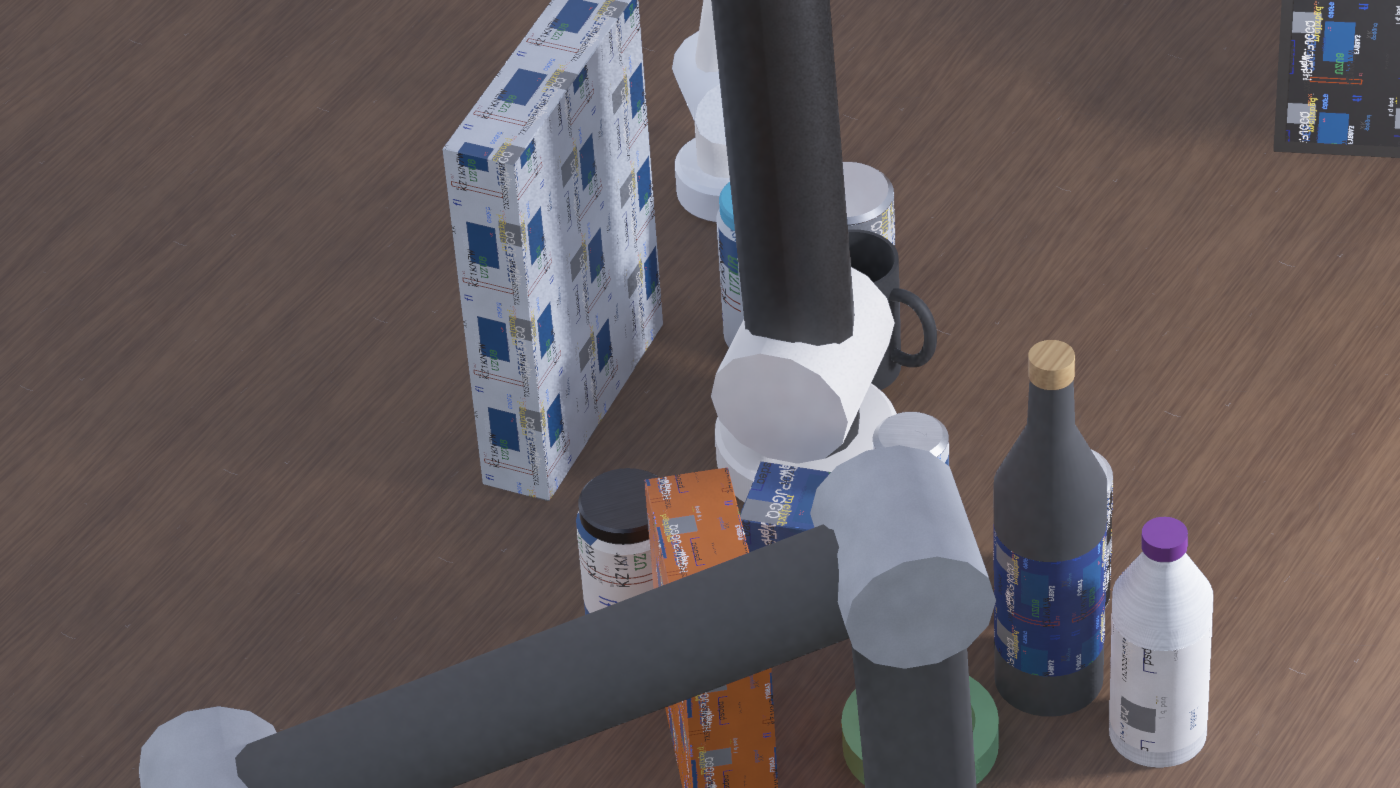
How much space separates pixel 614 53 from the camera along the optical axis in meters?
2.91

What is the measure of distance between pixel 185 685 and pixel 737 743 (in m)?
0.45

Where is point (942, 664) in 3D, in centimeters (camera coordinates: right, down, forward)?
(12.4, 13.8, 207.9)

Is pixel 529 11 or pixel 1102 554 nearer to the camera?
pixel 1102 554

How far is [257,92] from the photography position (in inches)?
133.19

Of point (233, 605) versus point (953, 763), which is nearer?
point (953, 763)

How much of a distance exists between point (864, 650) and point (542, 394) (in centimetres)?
92.5

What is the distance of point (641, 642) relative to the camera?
205.6 cm

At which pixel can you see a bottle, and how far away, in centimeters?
(1050,551), 270.5 centimeters

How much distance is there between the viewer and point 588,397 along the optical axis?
9.920 ft

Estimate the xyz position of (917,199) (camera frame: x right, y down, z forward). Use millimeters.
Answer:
(173, -155, 3235)

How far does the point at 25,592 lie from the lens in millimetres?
2956

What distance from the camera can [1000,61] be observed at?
3362 millimetres

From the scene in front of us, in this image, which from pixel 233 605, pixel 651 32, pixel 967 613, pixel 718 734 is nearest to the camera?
pixel 967 613

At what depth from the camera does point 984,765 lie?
2766 mm

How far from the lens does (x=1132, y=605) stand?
2689 millimetres

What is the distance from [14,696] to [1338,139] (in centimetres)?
107.1

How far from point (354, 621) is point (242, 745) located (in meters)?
0.80
